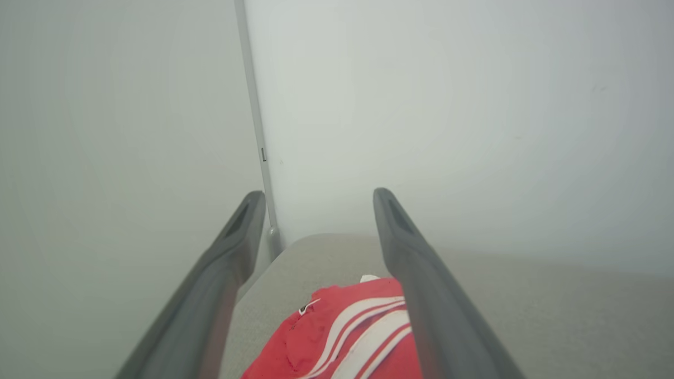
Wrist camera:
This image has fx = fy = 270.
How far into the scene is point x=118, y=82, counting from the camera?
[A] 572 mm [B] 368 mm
B
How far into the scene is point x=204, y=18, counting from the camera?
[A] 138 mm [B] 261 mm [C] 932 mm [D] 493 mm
D
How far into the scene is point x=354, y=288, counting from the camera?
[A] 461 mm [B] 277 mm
B
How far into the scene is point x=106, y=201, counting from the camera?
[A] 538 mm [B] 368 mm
B
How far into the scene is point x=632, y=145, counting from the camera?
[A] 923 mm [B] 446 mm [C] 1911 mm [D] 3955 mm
B
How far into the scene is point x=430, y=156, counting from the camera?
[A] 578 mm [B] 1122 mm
A
